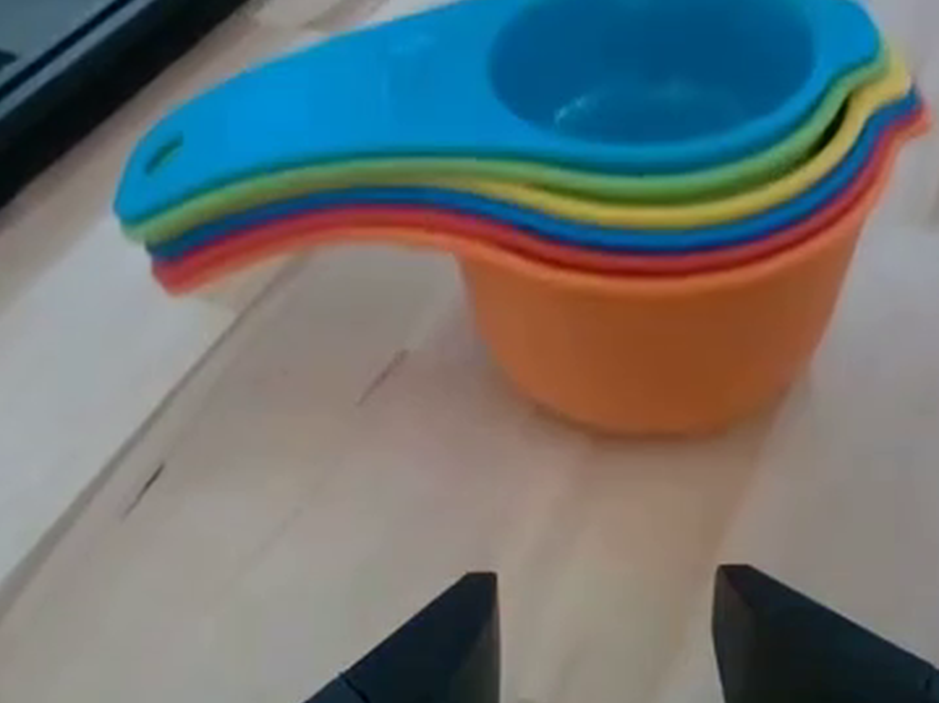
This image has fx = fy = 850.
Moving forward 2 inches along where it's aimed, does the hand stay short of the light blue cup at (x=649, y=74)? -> Yes
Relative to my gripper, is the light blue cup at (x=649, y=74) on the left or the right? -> Pretty sure it's right.
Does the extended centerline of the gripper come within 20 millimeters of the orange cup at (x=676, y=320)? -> No
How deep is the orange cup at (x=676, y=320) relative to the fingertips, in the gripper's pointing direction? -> 0.045 meters along the approach axis.
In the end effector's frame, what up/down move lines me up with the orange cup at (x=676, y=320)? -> Move the gripper 0.028 meters up.
